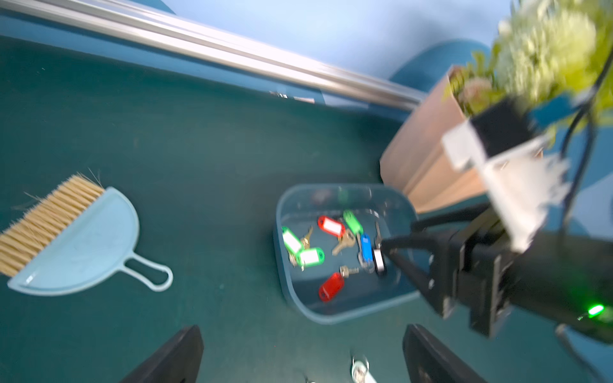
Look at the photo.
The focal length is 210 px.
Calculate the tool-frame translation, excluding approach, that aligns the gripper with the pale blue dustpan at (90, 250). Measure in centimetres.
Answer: Left by 22.8cm and down by 5.7cm.
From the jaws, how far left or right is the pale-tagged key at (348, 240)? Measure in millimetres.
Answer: Right by 74mm.
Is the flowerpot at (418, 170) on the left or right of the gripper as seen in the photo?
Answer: Right.
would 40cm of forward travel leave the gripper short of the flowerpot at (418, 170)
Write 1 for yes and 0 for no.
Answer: 0
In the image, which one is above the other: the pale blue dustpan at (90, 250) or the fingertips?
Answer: The pale blue dustpan at (90, 250).
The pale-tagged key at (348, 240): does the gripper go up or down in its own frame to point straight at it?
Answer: Down.
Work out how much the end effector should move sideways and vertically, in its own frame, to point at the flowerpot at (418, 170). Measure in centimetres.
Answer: Right by 19.6cm and down by 3.0cm.
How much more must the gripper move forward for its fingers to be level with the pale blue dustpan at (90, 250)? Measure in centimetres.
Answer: 12.1cm.
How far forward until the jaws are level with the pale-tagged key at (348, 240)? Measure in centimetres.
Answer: 22.7cm.
